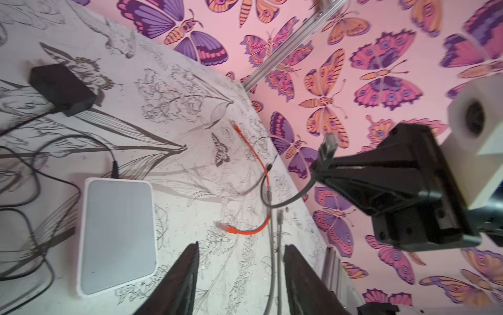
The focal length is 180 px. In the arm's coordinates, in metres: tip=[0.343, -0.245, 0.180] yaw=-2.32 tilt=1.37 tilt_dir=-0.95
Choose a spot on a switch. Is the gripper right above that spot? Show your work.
Switch: at (117, 234)
Going straight down, the gripper lands at: (116, 305)
Gap right in the image ≈ -0.031 m
Gap up in the image ≈ 0.049 m
Image right, in the arm's axes = (cos(yaw), sin(yaw)) = (cos(-2.32), sin(-2.32)) = (-0.681, -0.732)
Image up, in the arm's axes = (-sin(yaw), cos(yaw)) = (0.732, -0.681)
Move = gap right · image right + gap up · image up = -0.031 · (-0.681, -0.732) + 0.049 · (0.732, -0.681) = (0.057, -0.011) m
New position = tip + move = (0.343, -0.245) + (0.057, -0.011) = (0.400, -0.256) m
Distance to move = √(0.057² + (-0.011)²) = 0.058 m
Lined up (within 0.02 m)? 0.058 ≥ 0.02, so no
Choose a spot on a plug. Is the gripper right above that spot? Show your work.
Plug: at (330, 142)
Going straight down, the gripper lands at: (116, 305)
Gap right in the image ≈ 0.038 m
Gap up in the image ≈ 0.069 m
Image right, in the arm's axes = (cos(yaw), sin(yaw)) = (cos(-2.32), sin(-2.32)) = (-0.681, -0.732)
Image up, in the arm's axes = (-sin(yaw), cos(yaw)) = (0.732, -0.681)
Move = gap right · image right + gap up · image up = 0.038 · (-0.681, -0.732) + 0.069 · (0.732, -0.681) = (0.025, -0.075) m
New position = tip + move = (0.343, -0.245) + (0.025, -0.075) = (0.368, -0.320) m
Distance to move = √(0.025² + (-0.075)²) = 0.079 m
Lined up (within 0.02 m)? 0.079 ≥ 0.02, so no
